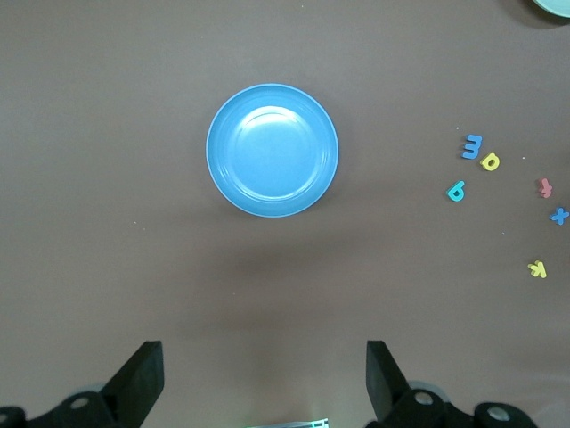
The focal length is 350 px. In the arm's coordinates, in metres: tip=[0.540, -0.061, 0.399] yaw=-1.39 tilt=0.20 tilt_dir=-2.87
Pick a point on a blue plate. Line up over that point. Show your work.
Blue plate: pixel (272, 144)
Spot straight below the gripper: (276, 186)
Gap right in the image: about -0.004 m
Gap up in the image: about 0.065 m
Image right, in the arm's axes = (cos(yaw), sin(yaw)) = (cos(-1.39), sin(-1.39)) = (0.180, -0.984)
Image up, in the arm's axes = (-sin(yaw), cos(yaw)) = (0.984, 0.180)
Move = gap right * image right + gap up * image up = -0.004 * (0.180, -0.984) + 0.065 * (0.984, 0.180) = (0.063, 0.016) m
New position = tip + move = (0.540, -0.061) + (0.063, 0.016) = (0.603, -0.045) m
Length of the move = sqrt(0.063^2 + 0.016^2) = 0.065 m
Lined up already (within 0.02 m)? 0.065 >= 0.02, so no
